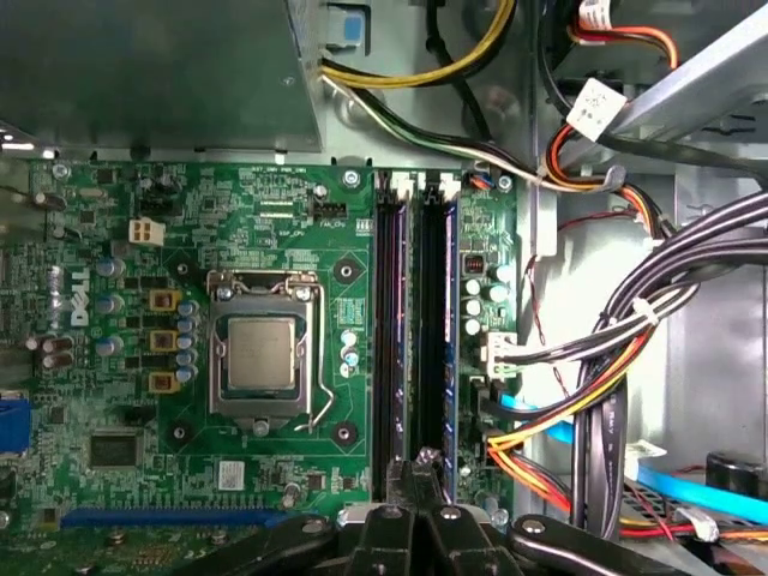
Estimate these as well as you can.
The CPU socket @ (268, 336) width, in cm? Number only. 4.9
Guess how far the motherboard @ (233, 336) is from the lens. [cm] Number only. 21.3
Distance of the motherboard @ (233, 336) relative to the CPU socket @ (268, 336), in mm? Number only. 15
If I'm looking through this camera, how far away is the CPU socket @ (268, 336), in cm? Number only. 21.3
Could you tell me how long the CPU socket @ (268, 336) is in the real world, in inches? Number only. 2.9
